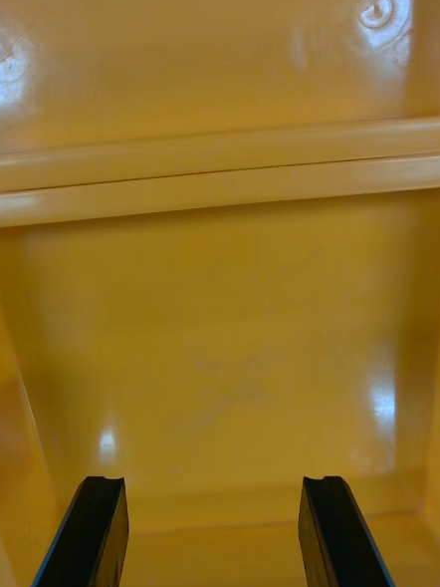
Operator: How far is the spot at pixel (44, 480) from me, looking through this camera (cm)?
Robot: About 29.5 cm.
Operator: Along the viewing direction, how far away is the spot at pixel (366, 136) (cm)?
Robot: Estimated at 17.5 cm.
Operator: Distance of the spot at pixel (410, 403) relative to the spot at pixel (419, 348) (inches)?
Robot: Just about 1.8 in.
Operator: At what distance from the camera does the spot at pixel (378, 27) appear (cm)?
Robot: Estimated at 21.9 cm.
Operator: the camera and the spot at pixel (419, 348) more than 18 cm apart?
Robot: yes
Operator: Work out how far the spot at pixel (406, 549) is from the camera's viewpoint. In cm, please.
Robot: 30.5 cm, roughly.
